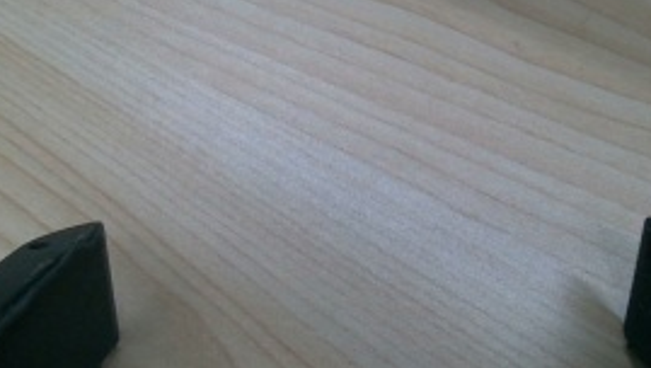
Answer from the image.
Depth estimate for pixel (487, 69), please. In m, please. 0.127 m.
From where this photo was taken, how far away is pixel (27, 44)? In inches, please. 5.1 in.
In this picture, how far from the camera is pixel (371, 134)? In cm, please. 11.7 cm.
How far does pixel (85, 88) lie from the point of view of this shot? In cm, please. 12.3 cm.
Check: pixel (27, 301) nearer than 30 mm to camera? No.
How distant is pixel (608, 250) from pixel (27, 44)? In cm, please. 14.0 cm.
